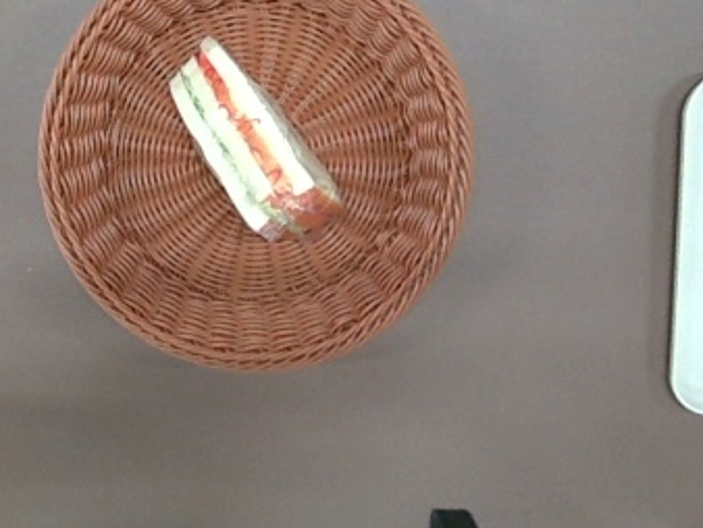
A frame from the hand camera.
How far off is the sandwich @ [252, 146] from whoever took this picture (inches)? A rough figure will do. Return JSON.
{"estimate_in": 19}
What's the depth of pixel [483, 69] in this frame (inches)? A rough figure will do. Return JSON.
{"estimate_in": 24}
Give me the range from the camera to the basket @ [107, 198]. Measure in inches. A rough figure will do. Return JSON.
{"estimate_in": 23}
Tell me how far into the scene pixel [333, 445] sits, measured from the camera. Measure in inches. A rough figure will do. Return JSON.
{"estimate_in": 26}
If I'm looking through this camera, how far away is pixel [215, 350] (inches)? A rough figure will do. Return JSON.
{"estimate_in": 23}
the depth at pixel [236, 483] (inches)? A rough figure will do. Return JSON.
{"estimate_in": 26}
